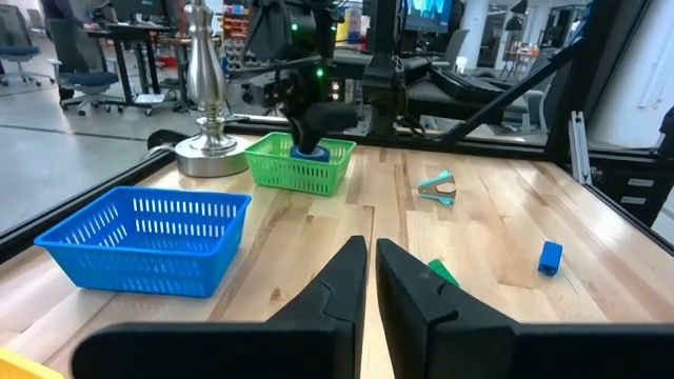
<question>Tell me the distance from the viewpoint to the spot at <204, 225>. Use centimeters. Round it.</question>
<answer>Looks like 38cm.</answer>
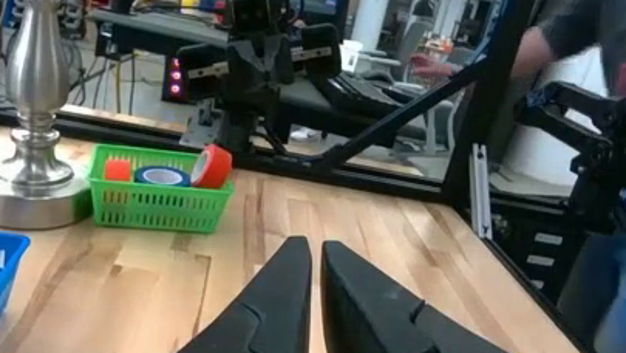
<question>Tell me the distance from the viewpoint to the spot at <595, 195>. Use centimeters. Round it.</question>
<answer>Looks like 94cm.</answer>
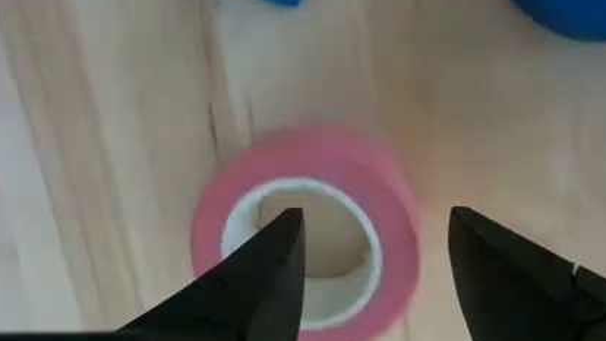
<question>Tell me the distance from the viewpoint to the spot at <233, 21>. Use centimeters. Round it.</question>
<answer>Looks like 14cm.</answer>
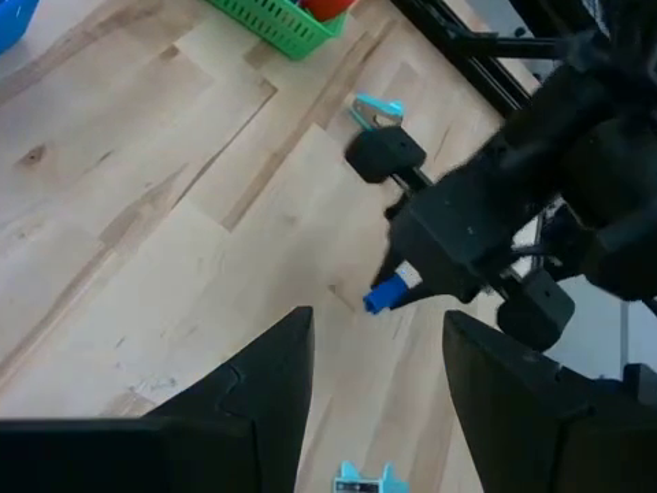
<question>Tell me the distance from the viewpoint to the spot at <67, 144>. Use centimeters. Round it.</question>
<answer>Looks like 30cm.</answer>
